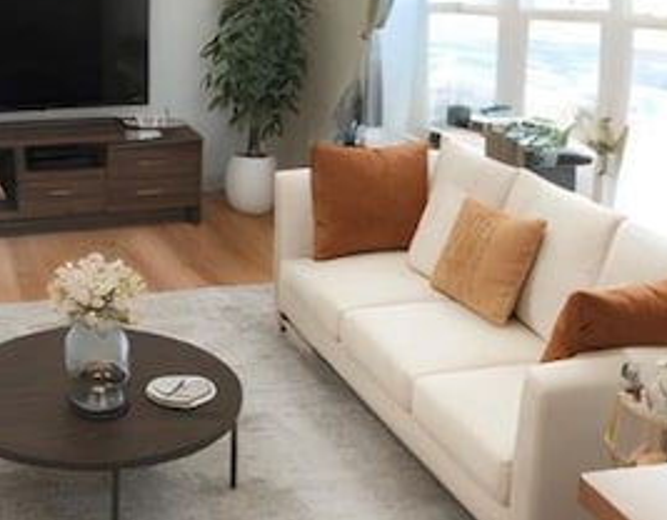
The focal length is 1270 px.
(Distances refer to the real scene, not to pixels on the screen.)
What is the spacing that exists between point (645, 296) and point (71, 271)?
63.6 inches

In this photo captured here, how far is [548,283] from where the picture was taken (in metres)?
4.10

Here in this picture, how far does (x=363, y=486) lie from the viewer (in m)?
3.98

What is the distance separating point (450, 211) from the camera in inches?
189

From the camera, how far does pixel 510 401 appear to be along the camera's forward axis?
3.57 metres

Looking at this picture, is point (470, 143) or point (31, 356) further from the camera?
point (470, 143)

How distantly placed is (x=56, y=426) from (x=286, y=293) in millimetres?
1765

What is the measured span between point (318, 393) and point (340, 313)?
1.35ft

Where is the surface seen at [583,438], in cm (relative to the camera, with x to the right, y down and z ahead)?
(61, 44, 307)

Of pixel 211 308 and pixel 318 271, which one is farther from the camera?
pixel 211 308

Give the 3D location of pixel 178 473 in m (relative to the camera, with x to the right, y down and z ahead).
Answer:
(-0.50, 0.69, 4.07)

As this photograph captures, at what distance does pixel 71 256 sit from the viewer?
7.02 metres

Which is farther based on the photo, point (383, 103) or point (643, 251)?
point (383, 103)

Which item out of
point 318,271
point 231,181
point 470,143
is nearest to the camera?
point 318,271

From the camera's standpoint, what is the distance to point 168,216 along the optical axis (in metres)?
7.76

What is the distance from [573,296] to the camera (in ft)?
10.3

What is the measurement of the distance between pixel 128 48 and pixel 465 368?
4.60 m

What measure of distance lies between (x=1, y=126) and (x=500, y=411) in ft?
16.6

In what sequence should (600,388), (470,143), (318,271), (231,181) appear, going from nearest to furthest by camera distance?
(600,388), (318,271), (470,143), (231,181)

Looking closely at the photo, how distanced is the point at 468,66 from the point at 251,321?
5.61 ft

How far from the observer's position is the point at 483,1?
238 inches

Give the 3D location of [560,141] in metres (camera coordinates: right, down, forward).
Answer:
(0.92, -0.48, 5.11)

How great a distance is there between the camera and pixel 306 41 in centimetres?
786
